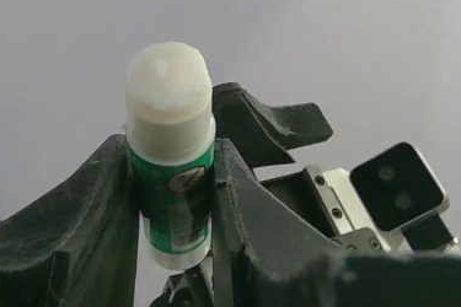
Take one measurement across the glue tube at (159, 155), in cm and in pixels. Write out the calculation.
Actual size ≈ 1.8 cm
Edges: (130, 155), (213, 155)
Size in the image = 213 - 130 = 83 px
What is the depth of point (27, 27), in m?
0.850
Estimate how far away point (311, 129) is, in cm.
28.4
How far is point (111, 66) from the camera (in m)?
0.859
